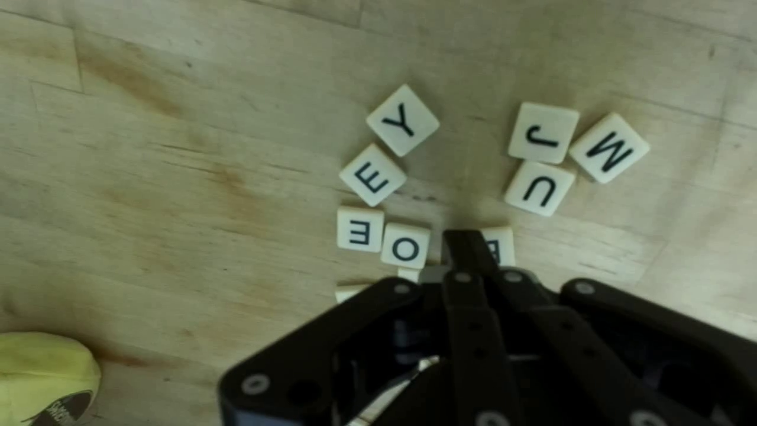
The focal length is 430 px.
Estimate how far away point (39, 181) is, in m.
0.19
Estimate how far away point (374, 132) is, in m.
0.16
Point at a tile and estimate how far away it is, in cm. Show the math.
Location: (403, 122)
Edge pixels: (382, 140), (423, 103)
Apparent size = √((423 − 382)² + (140 − 103)²) = 55 px
Actual size ≈ 1.9 cm
Depth = focal length × actual size / apparent size = 430 × 1.9 / 55 = 14.9 cm
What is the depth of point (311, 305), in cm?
20.4
